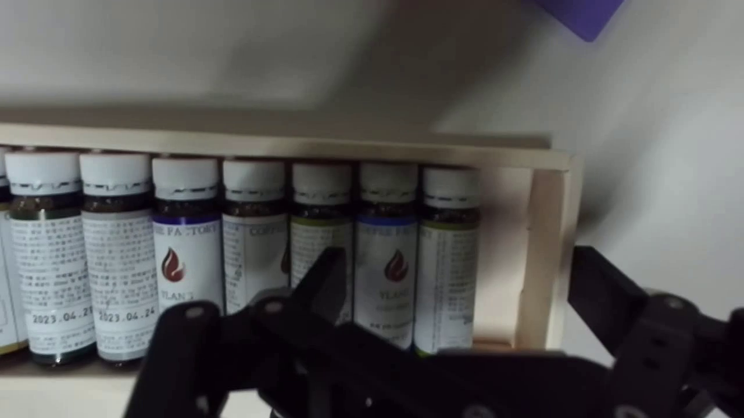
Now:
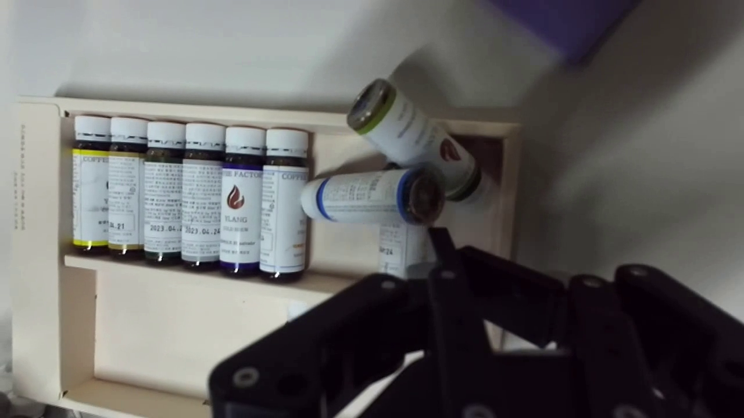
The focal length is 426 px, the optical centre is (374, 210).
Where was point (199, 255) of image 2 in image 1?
[126, 351]
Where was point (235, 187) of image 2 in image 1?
[170, 250]
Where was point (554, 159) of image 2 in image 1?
hidden
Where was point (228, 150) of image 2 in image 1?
[158, 194]
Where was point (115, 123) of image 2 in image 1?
out of view
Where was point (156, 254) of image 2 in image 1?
[50, 357]
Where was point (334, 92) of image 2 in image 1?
[306, 96]
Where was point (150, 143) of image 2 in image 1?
[13, 188]
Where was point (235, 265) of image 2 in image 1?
hidden
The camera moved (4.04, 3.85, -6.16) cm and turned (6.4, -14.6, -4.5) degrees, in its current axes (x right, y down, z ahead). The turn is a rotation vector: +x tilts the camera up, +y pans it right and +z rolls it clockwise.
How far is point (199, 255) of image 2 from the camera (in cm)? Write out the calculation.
Match in image 1: (126, 351)
Lens distortion: small
Without the rotation = (126, 351) rotated by (-6.4, 14.6, 4.5) degrees = (238, 373)
Shift in y = 373 - 255 = 118 px
Pixels from centre = 373 - 210 = 163 px
Depth = (focal length * move down - pixels from centre * move ahead) / shift = (426 * 3.85 - 163 * (-6.16)) / 118 = (1640.1 - (-1004.08)) / 118 = 2644.18 / 118 = 22.4 cm
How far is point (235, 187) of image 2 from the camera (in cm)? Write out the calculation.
Match in image 1: (170, 250)
Lens distortion: small
Without the rotation = (170, 250) rotated by (-6.4, 14.6, 4.5) degrees = (285, 282)
Shift in y = 282 - 187 = 95 px
Pixels from centre = 282 - 210 = 72 px
Depth = (focal length * move down - pixels from centre * move ahead) / shift = (426 * 3.85 - 72 * (-6.16)) / 95 = (1640.1 - (-443.52)) / 95 = 2083.62 / 95 = 21.9 cm
